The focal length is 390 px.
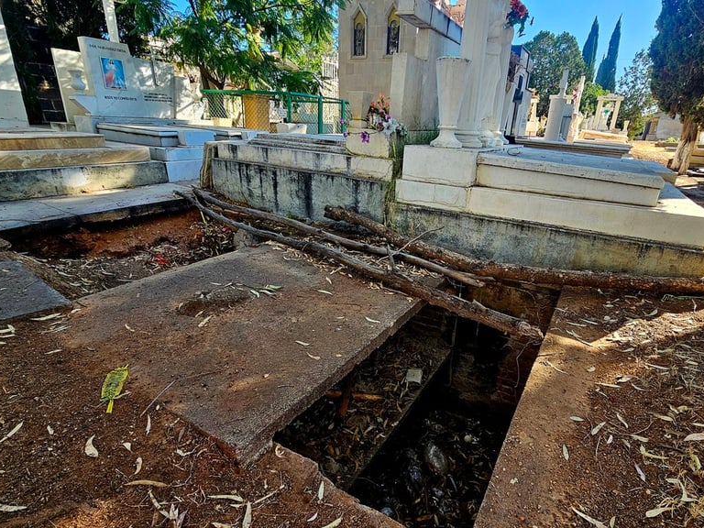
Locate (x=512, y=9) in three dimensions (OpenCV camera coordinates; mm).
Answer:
(2170, -3406, 4981)

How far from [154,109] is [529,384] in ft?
37.5

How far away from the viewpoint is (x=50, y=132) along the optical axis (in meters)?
7.72

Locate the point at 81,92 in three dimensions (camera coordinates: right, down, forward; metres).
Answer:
(-6.12, -3.92, 9.38)

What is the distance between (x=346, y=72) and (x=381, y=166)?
1164 centimetres

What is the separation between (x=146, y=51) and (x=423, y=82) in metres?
13.6

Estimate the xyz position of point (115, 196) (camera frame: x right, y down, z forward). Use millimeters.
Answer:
(-3462, -996, 6027)

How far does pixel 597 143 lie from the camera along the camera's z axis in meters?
9.40

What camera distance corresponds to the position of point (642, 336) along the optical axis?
263cm

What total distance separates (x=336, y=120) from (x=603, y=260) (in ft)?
42.3

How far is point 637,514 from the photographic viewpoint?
4.74ft

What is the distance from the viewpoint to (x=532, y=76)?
3510 cm

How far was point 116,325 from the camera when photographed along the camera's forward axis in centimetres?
269

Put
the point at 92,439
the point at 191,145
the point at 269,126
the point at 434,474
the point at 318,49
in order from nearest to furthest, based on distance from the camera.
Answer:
the point at 92,439
the point at 434,474
the point at 191,145
the point at 269,126
the point at 318,49

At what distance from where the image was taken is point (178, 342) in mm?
2525

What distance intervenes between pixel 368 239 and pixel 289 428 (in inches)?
89.0

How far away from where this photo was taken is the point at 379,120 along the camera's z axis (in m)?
4.44

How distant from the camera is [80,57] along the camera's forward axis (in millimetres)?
9788

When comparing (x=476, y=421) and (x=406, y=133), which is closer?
(x=476, y=421)

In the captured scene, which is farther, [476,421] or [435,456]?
[476,421]

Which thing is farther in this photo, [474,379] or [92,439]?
[474,379]

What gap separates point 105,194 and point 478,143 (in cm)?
547

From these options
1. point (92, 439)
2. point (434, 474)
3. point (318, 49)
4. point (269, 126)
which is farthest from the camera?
point (318, 49)
